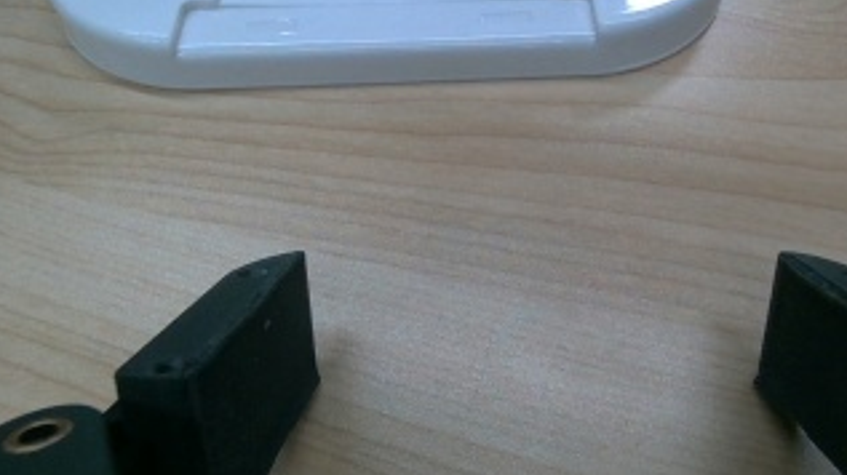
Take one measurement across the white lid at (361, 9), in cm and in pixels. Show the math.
Actual size ≈ 15.2 cm
Endpoints: (57, 9), (714, 9)
Size in the image = 714 - 57 = 657 px
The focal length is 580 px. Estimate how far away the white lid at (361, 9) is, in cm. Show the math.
Depth = focal length * actual size / size in the image = 580 * 15.2 / 657 = 13.4 cm
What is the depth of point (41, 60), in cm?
13.9
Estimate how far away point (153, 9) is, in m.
0.129
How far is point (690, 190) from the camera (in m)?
0.121
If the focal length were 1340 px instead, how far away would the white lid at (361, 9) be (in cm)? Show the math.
Depth = focal length * actual size / size in the image = 1340 * 15.2 / 657 = 31.0 cm
